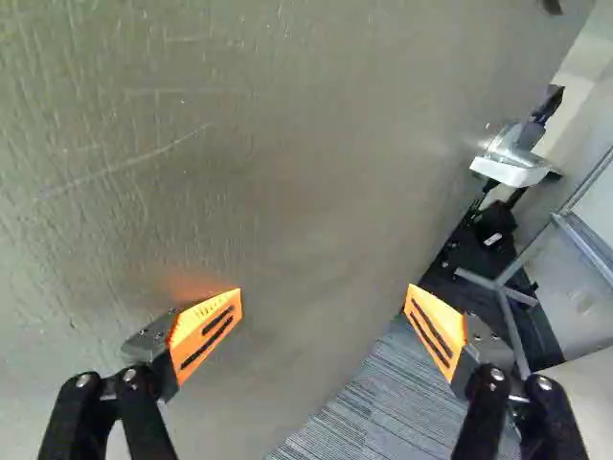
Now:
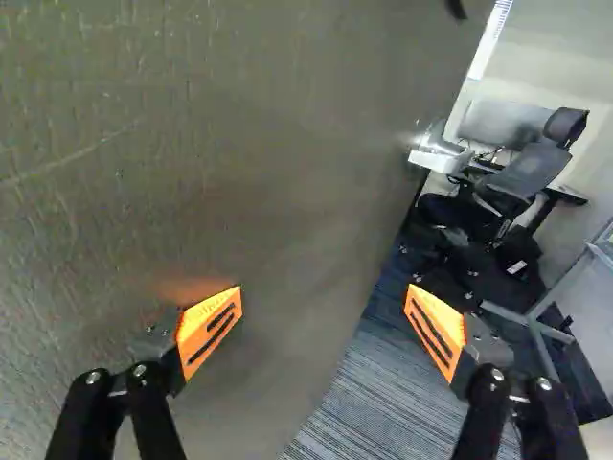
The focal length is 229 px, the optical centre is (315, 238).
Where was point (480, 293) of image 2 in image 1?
[455, 261]
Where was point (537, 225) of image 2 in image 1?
[515, 201]
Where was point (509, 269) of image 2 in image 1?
[485, 241]
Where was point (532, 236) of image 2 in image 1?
[510, 211]
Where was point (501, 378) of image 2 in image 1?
on the gripper
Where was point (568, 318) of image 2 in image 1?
[535, 284]
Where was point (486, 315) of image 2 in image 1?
[458, 281]
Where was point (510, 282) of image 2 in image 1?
[486, 252]
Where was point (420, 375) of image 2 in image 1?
[395, 329]
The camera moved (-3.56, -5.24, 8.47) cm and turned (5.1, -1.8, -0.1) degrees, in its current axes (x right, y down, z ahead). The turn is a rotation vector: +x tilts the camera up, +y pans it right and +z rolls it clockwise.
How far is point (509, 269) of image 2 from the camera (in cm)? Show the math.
In image 1: (485, 241)
Lens distortion: small
Without the rotation = (485, 241) rotated by (-5.1, 1.8, 0.1) degrees = (497, 262)
Shift in x = 497 − 509 = -12 px
Pixels from centre = 497 − 315 = 182 px
Depth = (focal length × move right − pixels from centre × move ahead) / shift = (229 × (-3.56) − 182 × 8.47) / (-12) = (-815.24 − 1541.54) / (-12) = -2356.78 / (-12) = 196.4 cm
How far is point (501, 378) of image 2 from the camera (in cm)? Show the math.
In image 1: it moves with the camera, so can't triangulate
Depth ≈ 10.2 cm
